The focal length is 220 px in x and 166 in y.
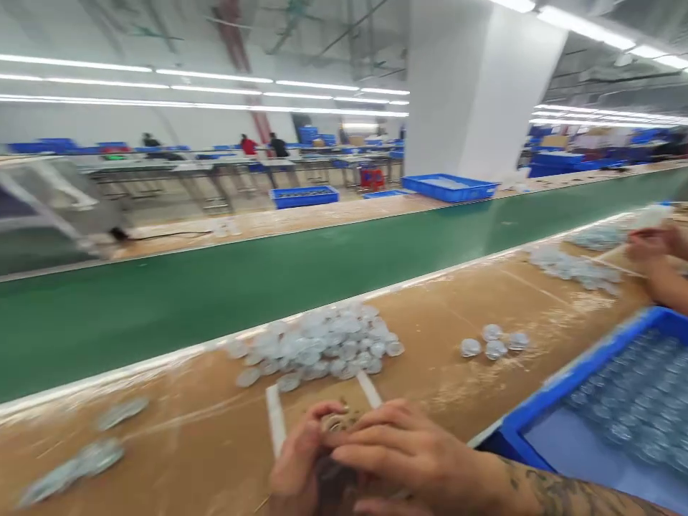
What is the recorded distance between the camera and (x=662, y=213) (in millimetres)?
743

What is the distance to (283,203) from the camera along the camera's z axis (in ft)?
7.755

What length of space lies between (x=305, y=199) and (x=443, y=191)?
4.638 ft

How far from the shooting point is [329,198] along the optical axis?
7.252 feet

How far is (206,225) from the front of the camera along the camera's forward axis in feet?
3.955

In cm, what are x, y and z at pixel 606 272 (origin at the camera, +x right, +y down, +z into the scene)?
(83.9, 6.2, 57.0)

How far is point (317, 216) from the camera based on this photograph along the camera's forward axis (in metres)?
1.319

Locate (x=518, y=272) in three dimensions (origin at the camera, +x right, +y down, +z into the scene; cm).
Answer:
(55.1, 6.1, 61.7)

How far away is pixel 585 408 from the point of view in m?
0.338

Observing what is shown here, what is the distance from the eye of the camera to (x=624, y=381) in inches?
13.92

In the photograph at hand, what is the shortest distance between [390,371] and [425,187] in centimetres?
149.8

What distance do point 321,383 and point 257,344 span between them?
174 millimetres

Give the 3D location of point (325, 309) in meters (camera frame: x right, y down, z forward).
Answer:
(-0.040, 0.171, 0.581)

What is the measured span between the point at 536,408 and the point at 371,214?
1123 millimetres

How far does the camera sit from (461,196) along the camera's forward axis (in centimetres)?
131.6

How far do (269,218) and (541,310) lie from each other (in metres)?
1.389

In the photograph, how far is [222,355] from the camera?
51.5 centimetres

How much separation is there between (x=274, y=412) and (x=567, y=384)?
0.510 m
